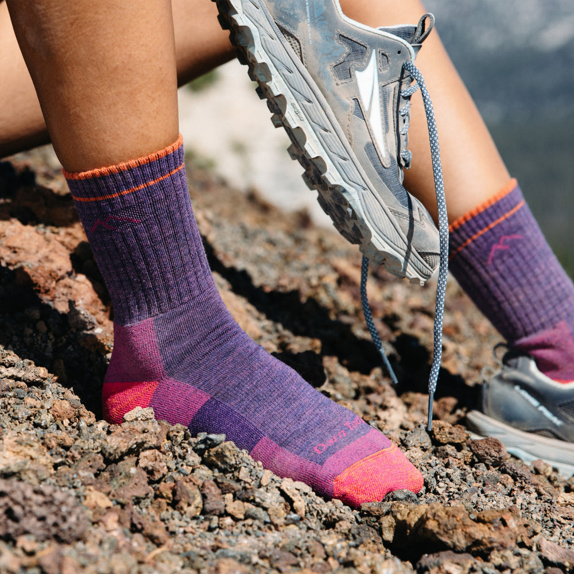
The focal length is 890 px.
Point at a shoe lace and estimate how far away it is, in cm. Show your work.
Position in the image: (443, 237)
Edges: (421, 73), (429, 429)
Span in the image = √((429 − 421)² + (429 − 73)²) = 356 px
True span ≈ 26.6 cm
Distance = focal length × true span / span in the image = 890 × 26.6 / 356 = 66.5 cm
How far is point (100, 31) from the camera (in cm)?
51.6
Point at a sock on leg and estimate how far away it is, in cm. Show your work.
Position in the image: (211, 344)
Edges: (68, 175), (355, 505)
Span in the image = √((355 − 68)² + (505 − 175)²) = 437 px
True span ≈ 29.1 cm
Distance = focal length × true span / span in the image = 890 × 29.1 / 437 = 59.3 cm
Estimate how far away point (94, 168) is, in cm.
54.0
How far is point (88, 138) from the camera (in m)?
0.532
